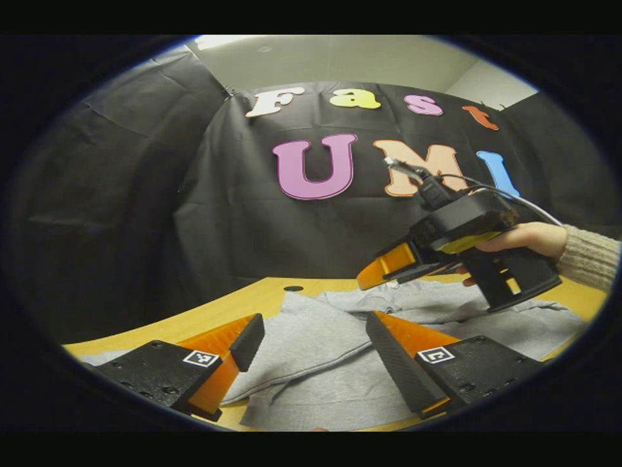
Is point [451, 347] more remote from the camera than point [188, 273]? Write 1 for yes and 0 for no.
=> 0
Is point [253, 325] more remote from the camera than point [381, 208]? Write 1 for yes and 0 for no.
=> 0
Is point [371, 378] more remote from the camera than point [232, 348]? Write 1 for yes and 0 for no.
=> 1
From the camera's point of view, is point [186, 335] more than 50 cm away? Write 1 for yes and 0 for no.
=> 0
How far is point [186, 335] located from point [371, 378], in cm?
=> 23.7 cm
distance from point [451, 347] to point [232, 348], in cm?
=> 11.0 cm
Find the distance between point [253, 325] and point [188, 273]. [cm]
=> 82.9 cm
